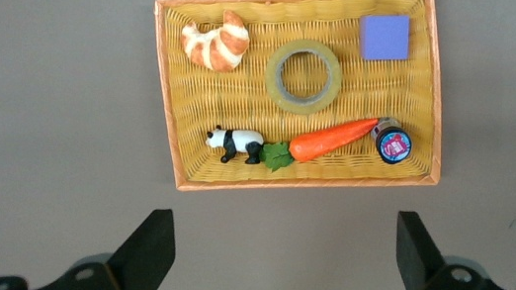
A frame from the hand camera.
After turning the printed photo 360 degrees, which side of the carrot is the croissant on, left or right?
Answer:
left
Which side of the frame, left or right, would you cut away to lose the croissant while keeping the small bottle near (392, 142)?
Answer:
left
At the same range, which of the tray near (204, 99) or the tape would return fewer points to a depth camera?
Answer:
the tape
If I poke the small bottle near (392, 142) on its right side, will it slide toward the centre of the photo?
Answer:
yes
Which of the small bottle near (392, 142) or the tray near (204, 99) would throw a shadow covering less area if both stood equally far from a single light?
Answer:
the small bottle
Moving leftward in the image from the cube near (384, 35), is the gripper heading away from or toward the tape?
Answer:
toward
